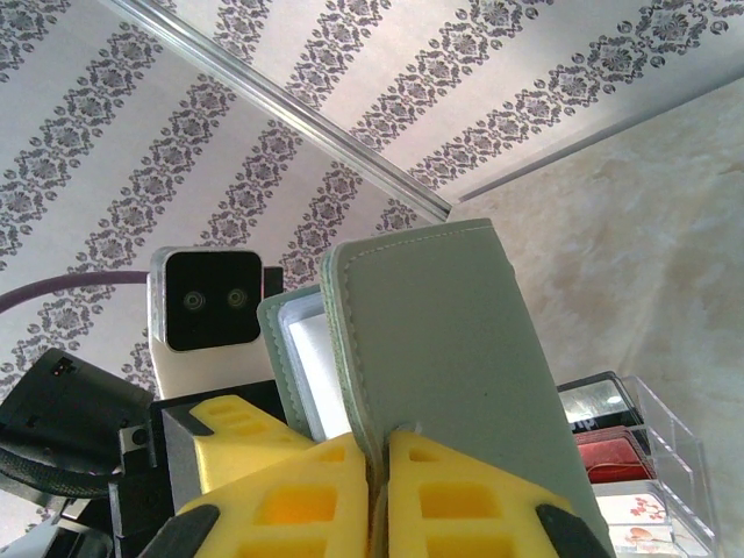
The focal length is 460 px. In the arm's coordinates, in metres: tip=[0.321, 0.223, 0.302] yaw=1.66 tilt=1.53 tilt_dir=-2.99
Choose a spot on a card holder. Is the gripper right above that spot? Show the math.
Card holder: at (435, 345)
Spot straight below the gripper: right of the image
Error right in the image ≈ 0.019 m, after correcting for the viewing angle (in raw pixels, the point is left of the landing spot)
Error up in the image ≈ 0.018 m
Image right, in the arm's axes = (cos(yaw), sin(yaw)) = (cos(1.66), sin(1.66)) = (-0.089, 0.996)
Image up, in the arm's axes = (-sin(yaw), cos(yaw)) = (-0.996, -0.089)
Move = error right × image right + error up × image up = 0.019 × (-0.089, 0.996) + 0.018 × (-0.996, -0.089) = (-0.020, 0.017) m
Goal = tip + move = (0.321, 0.223) + (-0.020, 0.017) = (0.301, 0.240) m
Distance to move = √((-0.020)² + 0.017²) = 0.026 m
Lined up (within 0.02 m)? 0.026 ≥ 0.02, so no
